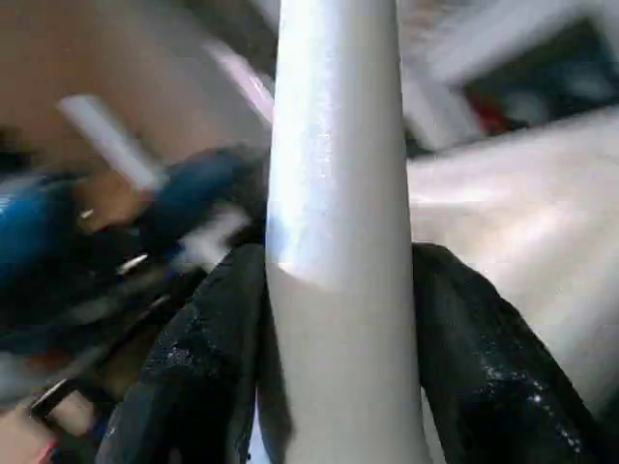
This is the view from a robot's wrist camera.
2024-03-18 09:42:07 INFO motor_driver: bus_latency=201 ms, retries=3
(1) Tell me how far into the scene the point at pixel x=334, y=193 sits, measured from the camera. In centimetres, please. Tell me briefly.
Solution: It's about 8.7 cm away.
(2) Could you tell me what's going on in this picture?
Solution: A smooth, pale cylindrical object stands upright between two dark gripper fingers, with a blurred, cluttered room behind it.
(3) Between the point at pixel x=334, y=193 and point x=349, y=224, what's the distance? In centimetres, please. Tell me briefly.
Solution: I'd say 0.8 cm.
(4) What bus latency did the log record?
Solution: 201 ms
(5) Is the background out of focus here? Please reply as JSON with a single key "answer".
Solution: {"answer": "yes"}
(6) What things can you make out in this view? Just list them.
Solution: pale cylinder, two black gripper fingers, blurry clutter, pale surface
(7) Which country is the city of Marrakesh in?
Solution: Marrakesh is in Morocco.
